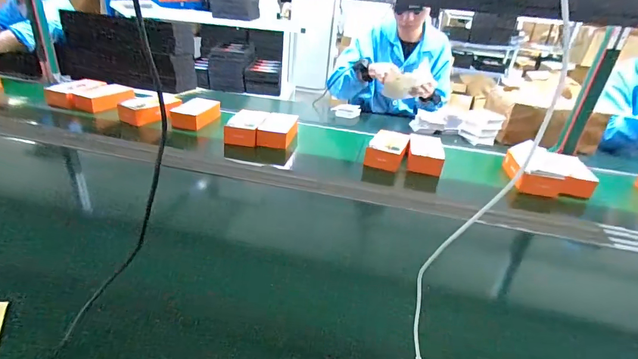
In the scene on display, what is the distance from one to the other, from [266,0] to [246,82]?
574 millimetres

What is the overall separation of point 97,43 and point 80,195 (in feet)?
2.196

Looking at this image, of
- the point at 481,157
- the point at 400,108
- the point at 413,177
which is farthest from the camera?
the point at 400,108

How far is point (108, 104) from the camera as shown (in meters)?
1.240

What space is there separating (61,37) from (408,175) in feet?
4.686

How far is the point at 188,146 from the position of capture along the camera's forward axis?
1.167 meters

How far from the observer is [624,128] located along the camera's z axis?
136.7 centimetres

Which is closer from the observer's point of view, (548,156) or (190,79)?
(548,156)

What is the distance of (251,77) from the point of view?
231.9 cm

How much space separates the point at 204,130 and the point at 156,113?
159 millimetres

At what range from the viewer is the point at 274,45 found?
2.406m

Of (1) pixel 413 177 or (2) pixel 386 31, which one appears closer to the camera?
(1) pixel 413 177

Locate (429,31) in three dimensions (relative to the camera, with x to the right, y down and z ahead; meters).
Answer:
(0.439, -0.586, 1.479)

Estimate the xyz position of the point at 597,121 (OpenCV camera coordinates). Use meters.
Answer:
(0.946, -0.197, 1.267)

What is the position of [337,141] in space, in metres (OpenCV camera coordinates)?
(0.083, -0.173, 1.676)

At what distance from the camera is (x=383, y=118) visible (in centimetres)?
158.7

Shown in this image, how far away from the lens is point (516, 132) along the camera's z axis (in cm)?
132.0

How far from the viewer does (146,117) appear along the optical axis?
1.160 m

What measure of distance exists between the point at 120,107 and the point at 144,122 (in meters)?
0.141

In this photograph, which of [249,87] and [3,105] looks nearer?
[3,105]

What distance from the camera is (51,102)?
1.234 metres

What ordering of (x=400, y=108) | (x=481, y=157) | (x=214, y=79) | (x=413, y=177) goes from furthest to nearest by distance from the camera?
(x=214, y=79) > (x=400, y=108) > (x=481, y=157) > (x=413, y=177)

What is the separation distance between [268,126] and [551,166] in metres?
0.849
